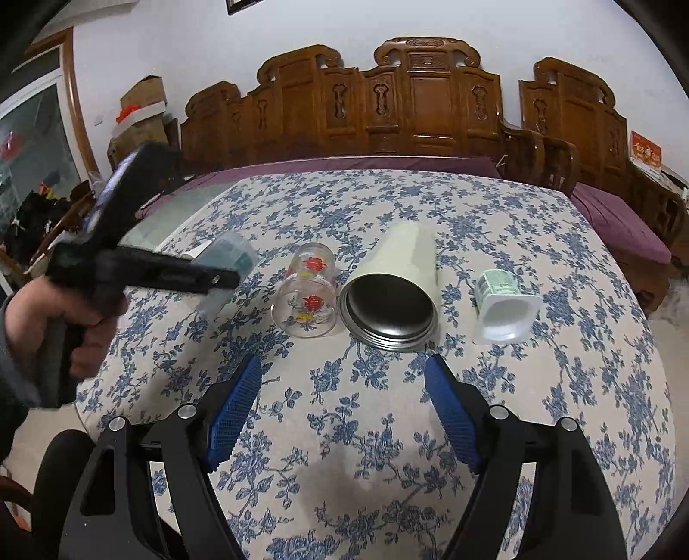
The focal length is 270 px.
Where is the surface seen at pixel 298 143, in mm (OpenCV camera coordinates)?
(-248, -820, 1312)

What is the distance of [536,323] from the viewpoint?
9.68 inches

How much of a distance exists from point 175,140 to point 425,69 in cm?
189.2

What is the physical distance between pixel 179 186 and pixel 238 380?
189.7 cm

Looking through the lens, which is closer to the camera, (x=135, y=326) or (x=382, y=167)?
(x=135, y=326)

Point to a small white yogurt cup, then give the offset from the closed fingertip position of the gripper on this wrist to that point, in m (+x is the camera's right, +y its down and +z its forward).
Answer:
(502, 302), offset (0.146, -0.026, 0.084)

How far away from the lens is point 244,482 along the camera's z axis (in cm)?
17.0

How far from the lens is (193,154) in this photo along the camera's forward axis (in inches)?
61.55

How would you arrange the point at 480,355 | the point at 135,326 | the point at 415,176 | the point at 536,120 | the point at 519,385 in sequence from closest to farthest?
the point at 519,385 → the point at 480,355 → the point at 135,326 → the point at 415,176 → the point at 536,120

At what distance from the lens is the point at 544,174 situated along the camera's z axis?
54.3 cm

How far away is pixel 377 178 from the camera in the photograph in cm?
61.5

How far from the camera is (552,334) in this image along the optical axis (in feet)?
0.755

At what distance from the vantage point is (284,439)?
0.658 ft

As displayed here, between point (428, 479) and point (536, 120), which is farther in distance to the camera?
point (536, 120)

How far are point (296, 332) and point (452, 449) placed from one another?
0.199m

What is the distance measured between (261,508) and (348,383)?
0.142 meters

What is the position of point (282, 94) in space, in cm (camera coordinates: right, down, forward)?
(-34.6, -111.3, 118.5)

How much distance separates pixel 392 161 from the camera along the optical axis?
105.6 centimetres
